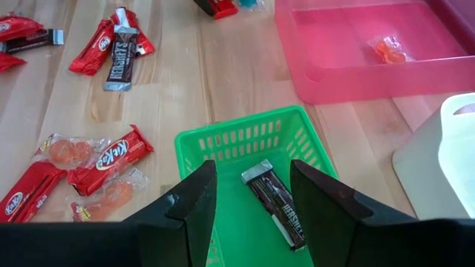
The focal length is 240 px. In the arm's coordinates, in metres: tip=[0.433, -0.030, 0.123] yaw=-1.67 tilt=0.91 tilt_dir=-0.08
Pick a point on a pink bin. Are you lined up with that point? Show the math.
Pink bin: pixel (329, 28)
Going straight down, the gripper lands at: (252, 226)
Error right in the picture ≈ 0.116 m
Error up in the picture ≈ 0.264 m
Picture right, in the arm's axes = (cos(yaw), sin(yaw)) = (cos(-1.67), sin(-1.67)) = (-0.099, -0.995)
Picture up, in the arm's axes = (-sin(yaw), cos(yaw)) = (0.995, -0.099)
Move = error right × picture right + error up × picture up = 0.116 × (-0.099, -0.995) + 0.264 × (0.995, -0.099) = (0.251, -0.142) m
New position = tip + move = (0.433, -0.030) + (0.251, -0.142) = (0.684, -0.172) m
Length of the move = √(0.251² + (-0.142)²) = 0.288 m
Lined up (within 0.02 m)? 0.288 ≥ 0.02, so no
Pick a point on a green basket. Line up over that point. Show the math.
Green basket: pixel (272, 136)
Going straight down, the gripper lands at: (252, 226)
Error right in the picture ≈ 0.020 m
Error up in the picture ≈ 0.077 m
Picture right, in the arm's axes = (cos(yaw), sin(yaw)) = (cos(-1.67), sin(-1.67)) = (-0.099, -0.995)
Picture up, in the arm's axes = (-sin(yaw), cos(yaw)) = (0.995, -0.099)
Move = error right × picture right + error up × picture up = 0.020 × (-0.099, -0.995) + 0.077 × (0.995, -0.099) = (0.075, -0.028) m
New position = tip + move = (0.433, -0.030) + (0.075, -0.028) = (0.508, -0.058) m
Length of the move = √(0.075² + (-0.028)²) = 0.080 m
Lined up to begin with (within 0.02 m)? 0.080 ≥ 0.02, so no
